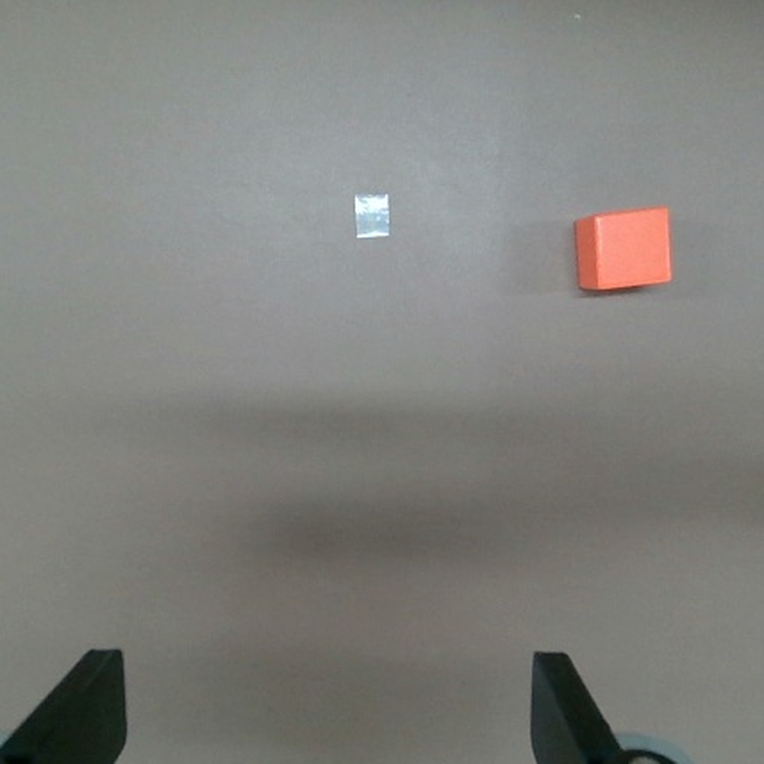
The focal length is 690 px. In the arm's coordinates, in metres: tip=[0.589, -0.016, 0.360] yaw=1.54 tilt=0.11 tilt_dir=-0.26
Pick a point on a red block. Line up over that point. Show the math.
Red block: pixel (623, 245)
Spot straight below the gripper: (371, 392)
Gap right in the picture ≈ 0.169 m
Gap up in the picture ≈ 0.104 m
Picture right, in the arm's axes = (cos(yaw), sin(yaw)) = (cos(1.54), sin(1.54)) = (0.031, 1.000)
Picture up, in the arm's axes = (-sin(yaw), cos(yaw)) = (-1.000, 0.031)
Move = gap right * picture right + gap up * picture up = 0.169 * (0.031, 1.000) + 0.104 * (-1.000, 0.031) = (-0.099, 0.172) m
Goal = tip + move = (0.589, -0.016) + (-0.099, 0.172) = (0.490, 0.156) m
Distance to move = sqrt((-0.099)^2 + 0.172^2) = 0.198 m
Lined up already (within 0.02 m)? 0.198 >= 0.02, so no
